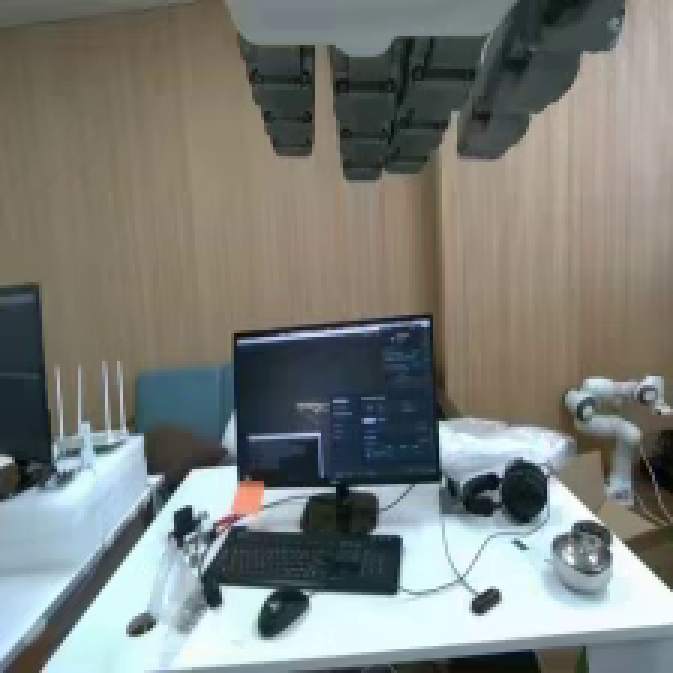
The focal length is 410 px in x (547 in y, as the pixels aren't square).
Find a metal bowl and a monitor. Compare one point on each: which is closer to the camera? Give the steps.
Metal bowl: at (584, 563), depth ≈ 81.2 cm
Monitor: at (341, 407), depth ≈ 109.1 cm
Compare the depths: 81.2 < 109.1
Answer: metal bowl
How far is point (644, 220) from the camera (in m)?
2.643
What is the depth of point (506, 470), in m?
1.084
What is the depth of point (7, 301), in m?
1.005
